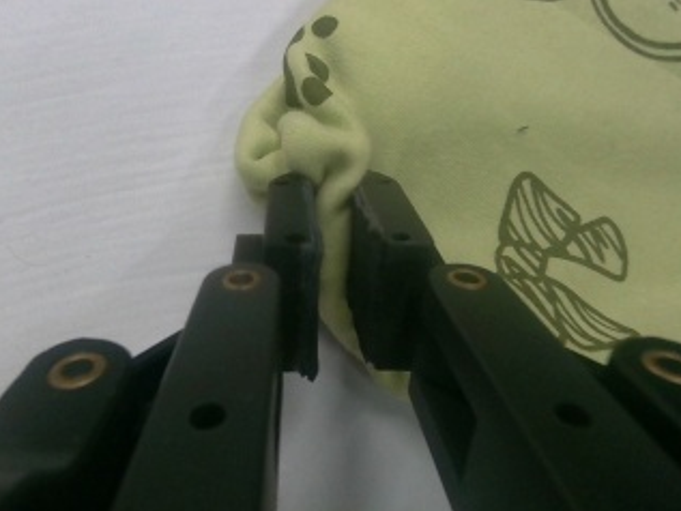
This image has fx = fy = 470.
Input: Where along the depth axis is the surface at (501, 486), counting from the camera in centimeters? Reply in plain English.
Output: That's 5.8 cm.
Input: Along the viewing direction, how far away is the cloth at (314, 159) in centimeters? Reply in plain English.
Output: About 10.1 cm from the camera.
Input: Camera-to-surface at (355, 117) range in centimeters? Reply in plain English.
Output: Approximately 10.7 cm.
Input: Which object lies further away from the lens, the surface at (192, 447) or the surface at (31, 323)? Reply in plain English.
Output: Probably the surface at (31, 323).
